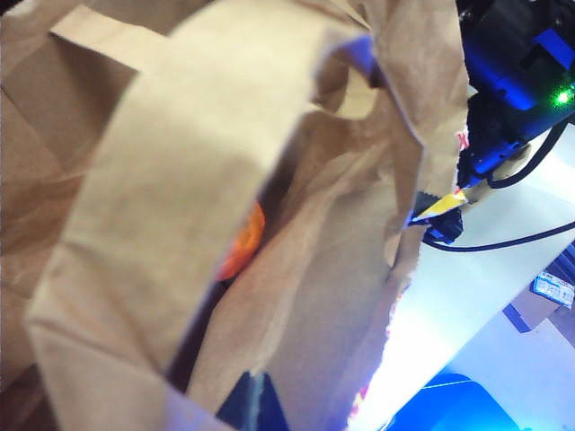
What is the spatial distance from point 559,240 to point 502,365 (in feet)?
2.768

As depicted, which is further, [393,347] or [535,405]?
[535,405]

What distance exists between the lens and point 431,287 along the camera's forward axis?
0.430 meters

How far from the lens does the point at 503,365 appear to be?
1.160m

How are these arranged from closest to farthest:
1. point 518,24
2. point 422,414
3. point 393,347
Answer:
point 518,24, point 393,347, point 422,414

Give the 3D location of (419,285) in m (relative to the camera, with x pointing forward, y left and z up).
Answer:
(0.429, -0.130, -0.072)

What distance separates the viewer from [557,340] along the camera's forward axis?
1.208m

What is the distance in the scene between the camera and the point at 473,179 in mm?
378

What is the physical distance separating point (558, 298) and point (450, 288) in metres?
0.991

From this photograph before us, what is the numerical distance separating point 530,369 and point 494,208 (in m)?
0.929

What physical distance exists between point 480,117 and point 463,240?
156 mm

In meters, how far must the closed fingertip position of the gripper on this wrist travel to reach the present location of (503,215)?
0.456

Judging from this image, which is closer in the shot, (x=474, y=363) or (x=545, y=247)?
(x=545, y=247)

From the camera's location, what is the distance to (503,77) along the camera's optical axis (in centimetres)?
30.9

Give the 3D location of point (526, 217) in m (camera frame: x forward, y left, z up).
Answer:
(0.476, -0.268, -0.001)

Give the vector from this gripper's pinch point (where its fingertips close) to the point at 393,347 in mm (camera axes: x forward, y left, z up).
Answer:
(305, -106, -91)

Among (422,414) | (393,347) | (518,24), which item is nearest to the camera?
(518,24)

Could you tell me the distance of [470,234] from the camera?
0.459 meters

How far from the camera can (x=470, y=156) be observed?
1.196 feet

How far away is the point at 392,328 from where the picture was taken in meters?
0.407

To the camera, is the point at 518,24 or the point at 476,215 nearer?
the point at 518,24

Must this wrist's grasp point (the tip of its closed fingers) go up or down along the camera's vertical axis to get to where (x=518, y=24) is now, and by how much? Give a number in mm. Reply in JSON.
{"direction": "up", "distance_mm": 172}

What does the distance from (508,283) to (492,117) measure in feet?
0.641

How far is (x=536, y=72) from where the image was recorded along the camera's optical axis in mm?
296

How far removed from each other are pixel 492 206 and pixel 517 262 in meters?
0.069

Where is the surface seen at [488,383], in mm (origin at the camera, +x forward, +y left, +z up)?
(1135, -534, -463)
